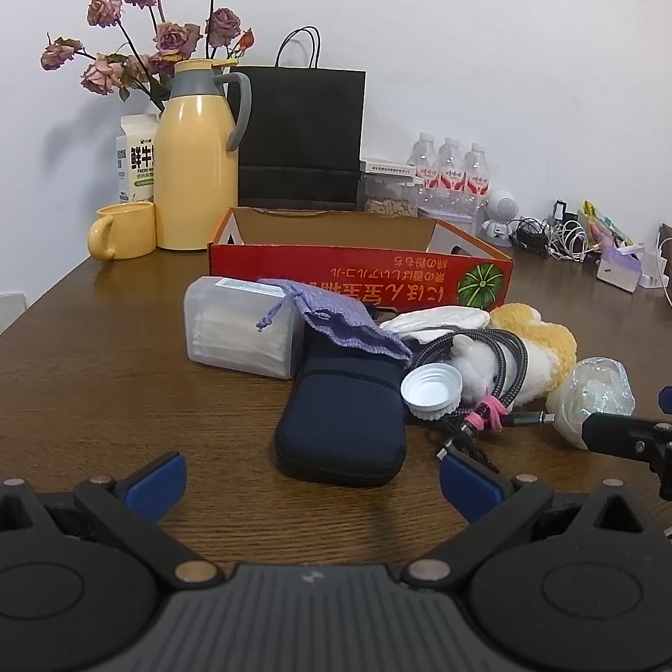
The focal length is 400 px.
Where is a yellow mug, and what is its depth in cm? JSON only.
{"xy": [122, 232], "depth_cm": 53.9}
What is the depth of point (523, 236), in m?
0.83
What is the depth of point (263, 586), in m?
0.06
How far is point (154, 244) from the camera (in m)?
0.59
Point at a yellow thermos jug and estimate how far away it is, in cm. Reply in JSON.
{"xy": [196, 146], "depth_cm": 51.7}
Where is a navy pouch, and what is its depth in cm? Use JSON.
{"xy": [341, 428], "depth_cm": 21.8}
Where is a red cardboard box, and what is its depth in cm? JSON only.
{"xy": [400, 264], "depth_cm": 38.8}
